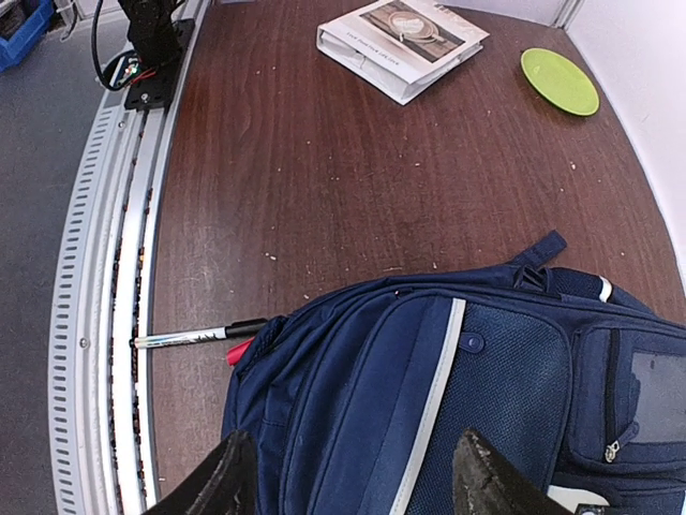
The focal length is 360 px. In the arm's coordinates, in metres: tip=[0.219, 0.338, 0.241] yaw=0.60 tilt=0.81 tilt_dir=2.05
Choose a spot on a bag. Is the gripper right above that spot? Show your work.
Bag: at (356, 392)
Where the gripper would land: (329, 419)
Error right in the picture ≈ 0.016 m
Error up in the picture ≈ 0.018 m
Picture right, in the arm's axes = (cos(yaw), sin(yaw)) = (cos(0.60), sin(0.60)) = (0.825, 0.565)
Picture up, in the arm's axes = (-sin(yaw), cos(yaw)) = (-0.565, 0.825)
Move = error right · picture right + error up · picture up = 0.016 · (0.825, 0.565) + 0.018 · (-0.565, 0.825) = (0.003, 0.024) m
Goal = tip + move = (0.219, 0.338) + (0.003, 0.024) = (0.222, 0.362) m
Distance to move = √(0.003² + 0.024²) = 0.024 m
Lined up (within 0.02 m)? 0.024 ≥ 0.02, so no
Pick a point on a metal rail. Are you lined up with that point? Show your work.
Metal rail: at (99, 374)
Where the gripper would land: (329, 419)
Error right in the picture ≈ -0.228 m
Error up in the picture ≈ 0.019 m
Picture right, in the arm's axes = (cos(yaw), sin(yaw)) = (cos(0.60), sin(0.60)) = (0.825, 0.565)
Picture up, in the arm's axes = (-sin(yaw), cos(yaw)) = (-0.565, 0.825)
Move = error right · picture right + error up · picture up = -0.228 · (0.825, 0.565) + 0.019 · (-0.565, 0.825) = (-0.199, -0.113) m
Goal = tip + move = (0.219, 0.338) + (-0.199, -0.113) = (0.020, 0.225) m
Distance to move = √((-0.199)² + (-0.113)²) = 0.229 m
Lined up (within 0.02 m)? 0.229 ≥ 0.02, so no
